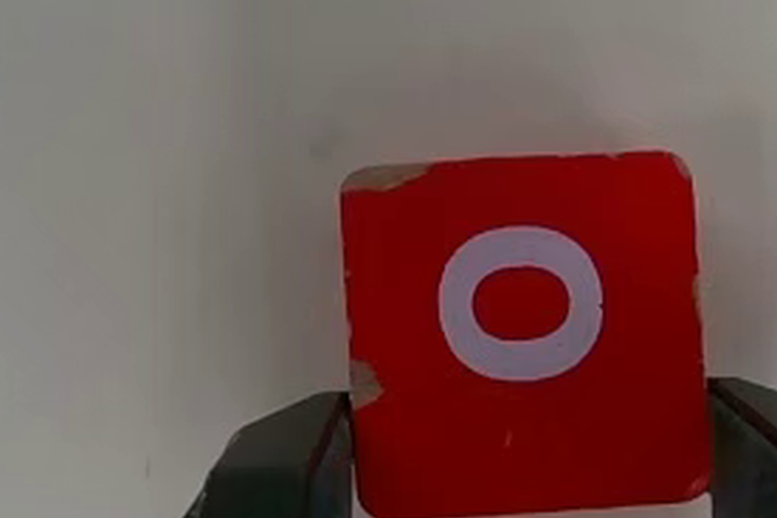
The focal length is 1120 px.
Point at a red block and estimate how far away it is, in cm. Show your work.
Position in the image: (525, 316)
Edges: (514, 160), (536, 511)
Size in pixels = sqrt((536 - 514)^2 + (511 - 160)^2) = 352 px
True size ≈ 3.1 cm
Distance = focal length * true size / size in pixels = 1120 * 3.1 / 352 = 9.9 cm
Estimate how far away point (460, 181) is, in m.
0.099
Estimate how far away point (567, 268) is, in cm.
9.7
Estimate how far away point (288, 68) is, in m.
0.112
